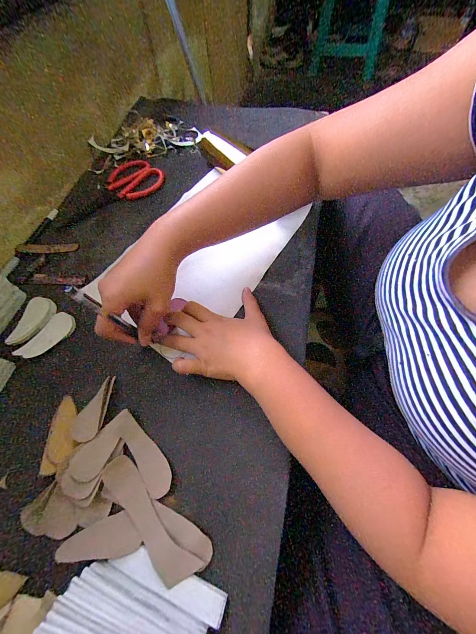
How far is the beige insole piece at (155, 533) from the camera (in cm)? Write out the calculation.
Edge pixels: (119, 455), (192, 575)
True size ≈ 12.9 cm
Size in the image = √((192 − 119)² + (575 − 455)²) = 140 px
Focal length ≈ 260 px
Depth = focal length × true size / size in the image = 260 × 12.9 / 140 = 24.0 cm
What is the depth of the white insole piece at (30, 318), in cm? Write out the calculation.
Edge pixels: (49, 299), (8, 345)
True size ≈ 8.3 cm
Size in the image = √((49 − 8)² + (345 − 299)²) = 62 px
Depth = focal length × true size / size in the image = 260 × 8.3 / 62 = 34.8 cm
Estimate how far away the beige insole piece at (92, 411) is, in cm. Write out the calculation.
Edge pixels: (115, 377), (73, 440)
True size ≈ 8.4 cm
Size in the image = √((115 − 73)² + (440 − 377)²) = 76 px
Depth = focal length × true size / size in the image = 260 × 8.4 / 76 = 28.7 cm
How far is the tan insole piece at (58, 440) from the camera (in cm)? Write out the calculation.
Edge pixels: (69, 396), (49, 476)
True size ≈ 8.9 cm
Size in the image = √((69 − 49)² + (476 − 396)²) = 82 px
Depth = focal length × true size / size in the image = 260 × 8.9 / 82 = 28.2 cm
